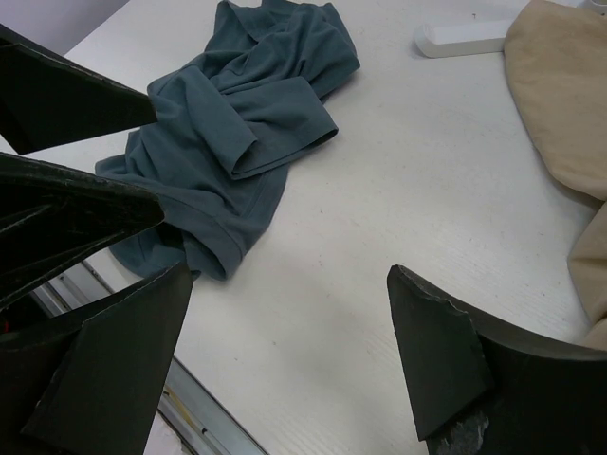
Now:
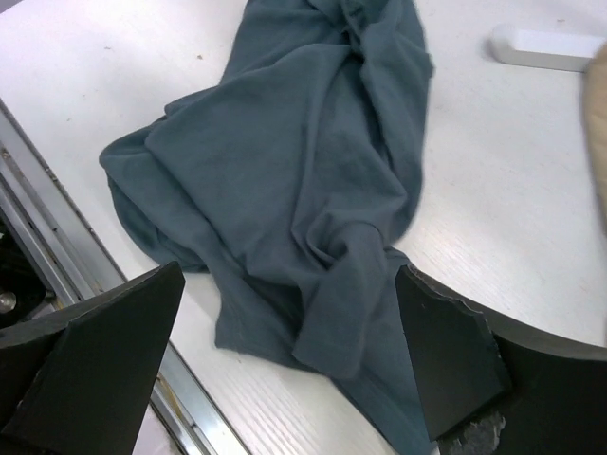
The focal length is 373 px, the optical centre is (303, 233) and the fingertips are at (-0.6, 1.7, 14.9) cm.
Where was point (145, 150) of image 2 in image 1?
[128, 170]
